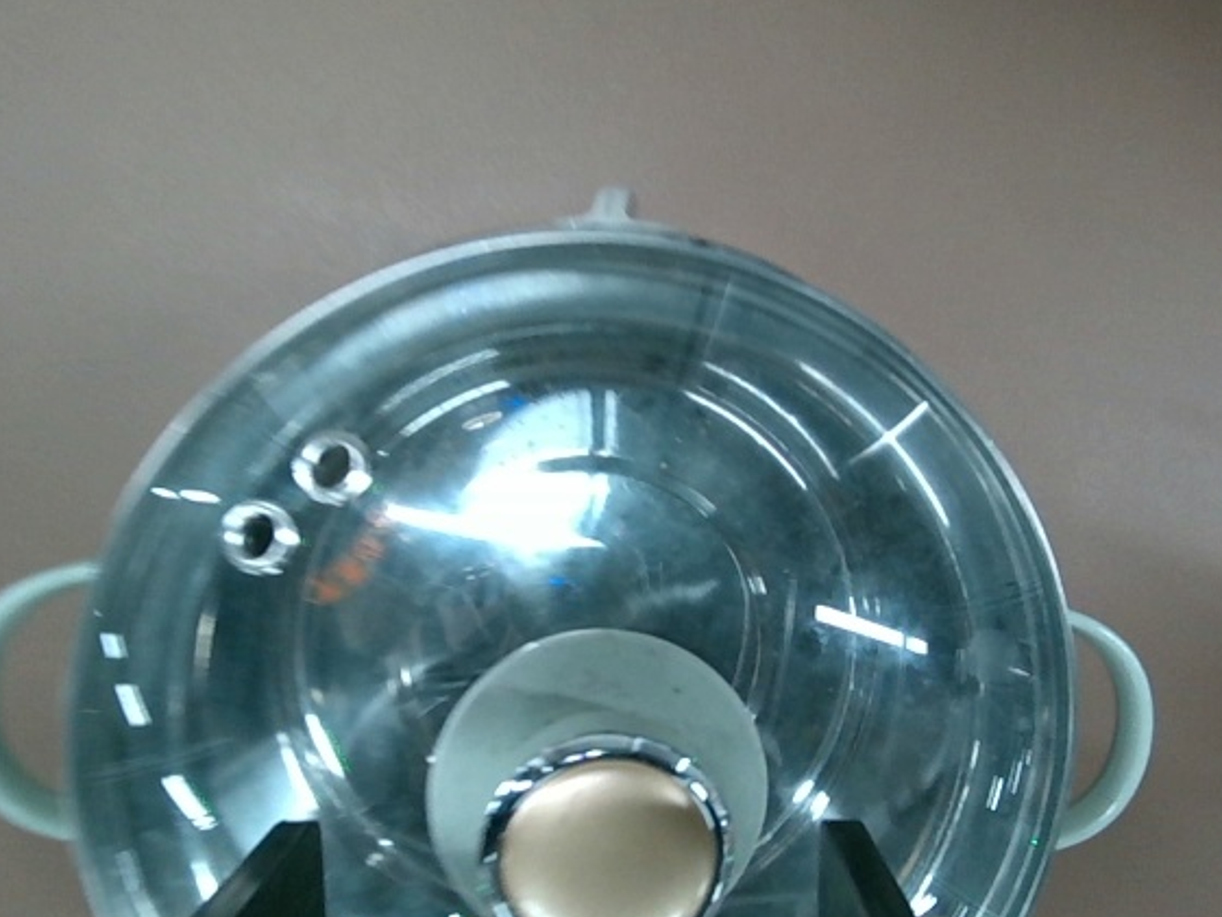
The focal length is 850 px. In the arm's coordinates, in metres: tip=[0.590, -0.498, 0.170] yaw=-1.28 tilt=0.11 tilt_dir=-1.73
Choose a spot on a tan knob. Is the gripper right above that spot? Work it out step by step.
Tan knob: pixel (602, 857)
Where the gripper would land: (572, 838)
Error right in the image ~ 0.005 m
Error up in the image ~ 0.005 m (measured parallel to the ground, though from here the point appears below the landing spot)
Image right, in the arm's axes = (cos(yaw), sin(yaw)) = (cos(-1.28), sin(-1.28)) = (0.287, -0.958)
Image up, in the arm's axes = (-sin(yaw), cos(yaw)) = (0.958, 0.287)
Move = error right * image right + error up * image up = 0.005 * (0.287, -0.958) + 0.005 * (0.958, 0.287) = (0.006, -0.003) m
Goal = tip + move = (0.590, -0.498) + (0.006, -0.003) = (0.596, -0.501) m
Distance to move = sqrt(0.006**2 + (-0.003)**2) = 0.007 m
Lined up (within 0.02 m)? 0.007 < 0.02, so yes
